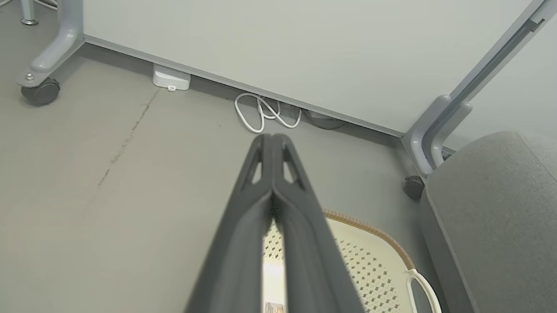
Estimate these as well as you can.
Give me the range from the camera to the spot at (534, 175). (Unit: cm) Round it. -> 50cm
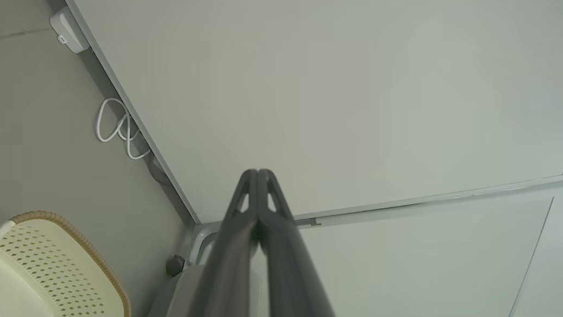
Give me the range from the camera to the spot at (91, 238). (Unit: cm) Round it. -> 58cm
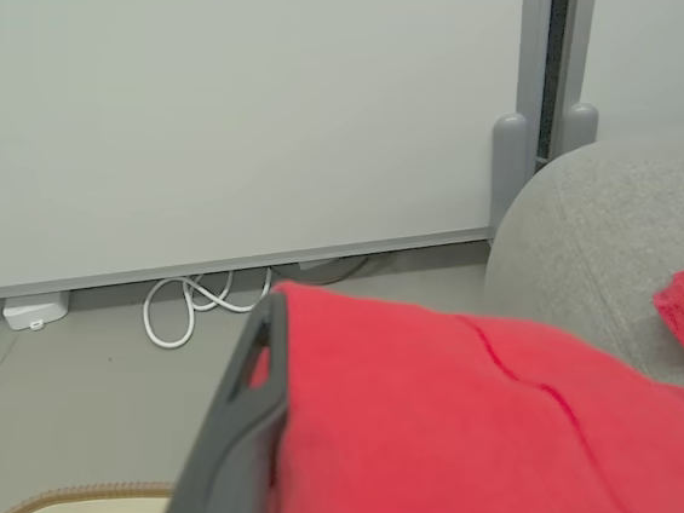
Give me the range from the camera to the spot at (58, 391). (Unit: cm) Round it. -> 78cm
